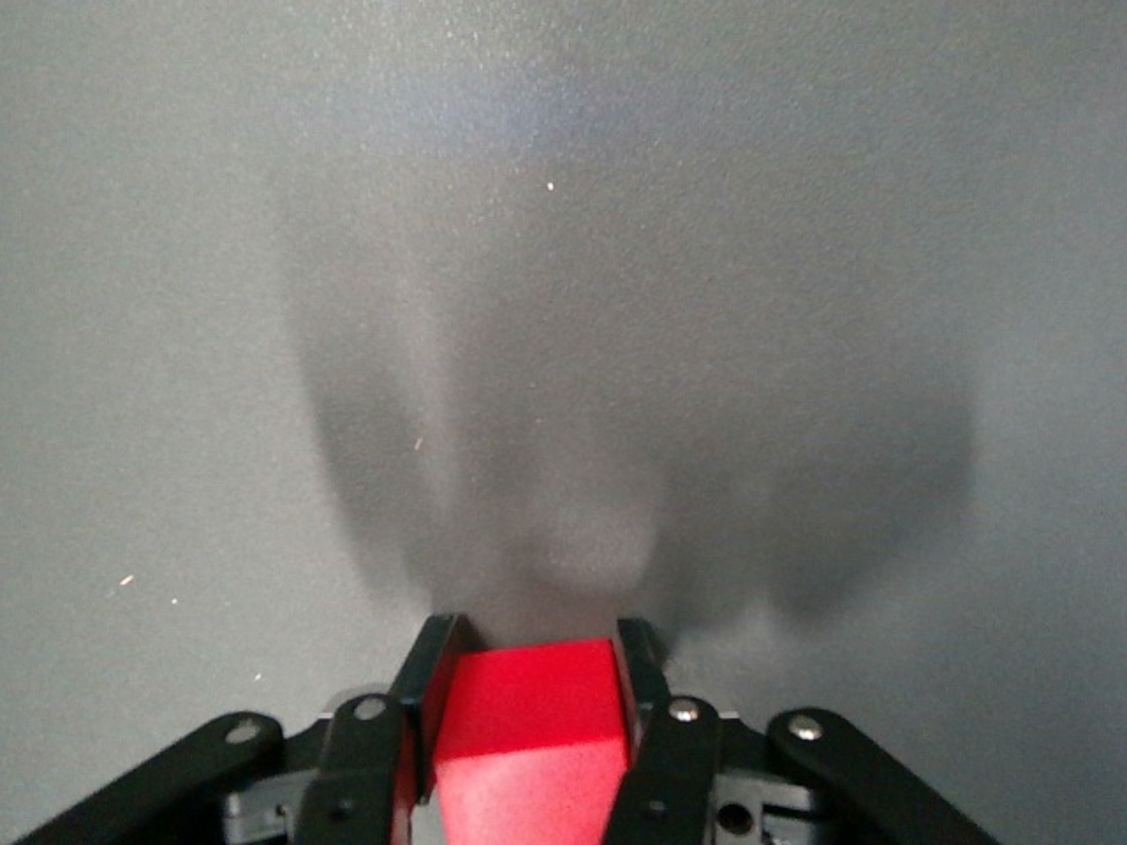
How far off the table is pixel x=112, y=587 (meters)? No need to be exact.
0.00 m
